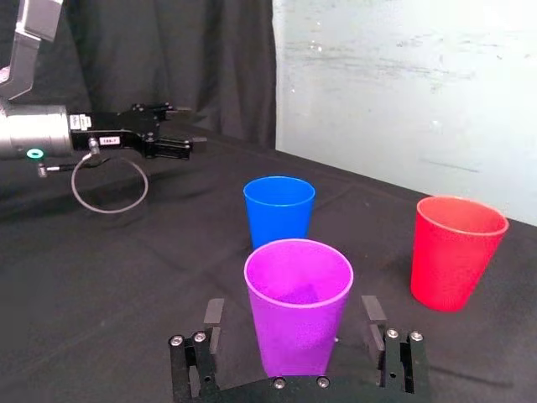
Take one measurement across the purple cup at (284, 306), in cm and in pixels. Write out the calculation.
True span: about 5.2 cm
Edges: (252, 308), (344, 305)
Span in the image = sqrt((344 - 252)^2 + (308 - 305)^2) = 92 px
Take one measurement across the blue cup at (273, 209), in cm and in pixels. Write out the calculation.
True span: about 5.7 cm
Edges: (248, 214), (313, 203)
Span in the image = sqrt((313 - 248)^2 + (214 - 203)^2) = 66 px
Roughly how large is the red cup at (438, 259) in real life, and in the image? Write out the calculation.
True span: about 9.5 cm
Edges: (417, 299), (471, 201)
Span in the image = sqrt((471 - 417)^2 + (299 - 201)^2) = 112 px
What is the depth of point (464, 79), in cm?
65.1
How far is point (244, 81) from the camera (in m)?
0.928
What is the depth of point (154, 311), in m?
0.273
